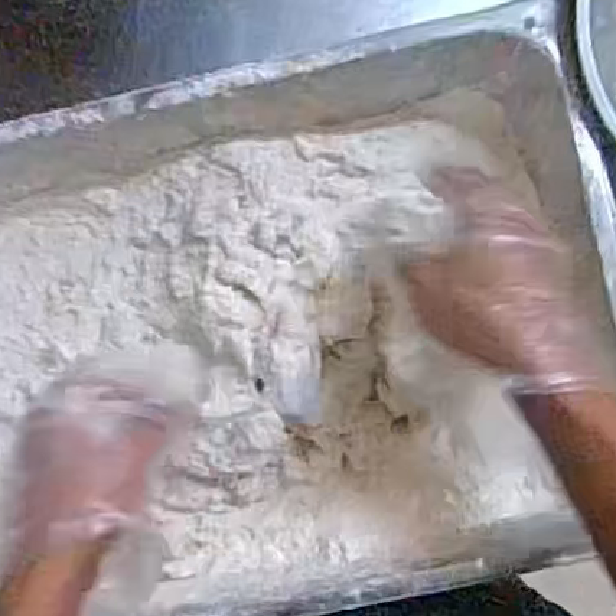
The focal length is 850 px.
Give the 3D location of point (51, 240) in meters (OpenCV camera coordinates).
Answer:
(-0.184, -0.047, 0.601)

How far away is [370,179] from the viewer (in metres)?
0.592

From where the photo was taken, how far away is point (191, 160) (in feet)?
1.893

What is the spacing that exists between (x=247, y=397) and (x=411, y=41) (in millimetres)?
236

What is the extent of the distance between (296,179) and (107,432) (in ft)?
0.785

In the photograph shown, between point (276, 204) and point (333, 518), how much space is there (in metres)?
0.212

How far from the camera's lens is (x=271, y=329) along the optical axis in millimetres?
525

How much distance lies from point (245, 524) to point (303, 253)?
0.614ft

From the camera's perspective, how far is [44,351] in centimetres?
58.9

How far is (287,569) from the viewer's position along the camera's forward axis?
20.93 inches

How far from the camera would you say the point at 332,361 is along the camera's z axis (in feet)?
1.786

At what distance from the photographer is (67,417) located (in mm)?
417

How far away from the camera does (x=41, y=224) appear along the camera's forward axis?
23.60 inches

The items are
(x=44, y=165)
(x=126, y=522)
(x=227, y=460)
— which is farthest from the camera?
(x=44, y=165)

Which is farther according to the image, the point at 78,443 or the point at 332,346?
the point at 332,346

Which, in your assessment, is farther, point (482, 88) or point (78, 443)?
point (482, 88)

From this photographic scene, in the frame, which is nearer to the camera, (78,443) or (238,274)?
(78,443)

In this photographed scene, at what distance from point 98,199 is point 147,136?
0.187ft

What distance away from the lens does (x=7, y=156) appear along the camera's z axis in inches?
23.16

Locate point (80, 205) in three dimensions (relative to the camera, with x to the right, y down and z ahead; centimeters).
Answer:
(-16.2, -7.1, 59.7)

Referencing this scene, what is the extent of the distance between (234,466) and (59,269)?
0.643 feet

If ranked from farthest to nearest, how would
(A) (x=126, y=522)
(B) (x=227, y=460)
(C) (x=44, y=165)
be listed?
(C) (x=44, y=165)
(B) (x=227, y=460)
(A) (x=126, y=522)

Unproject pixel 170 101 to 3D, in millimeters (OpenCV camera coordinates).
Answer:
(-83, -122, 518)
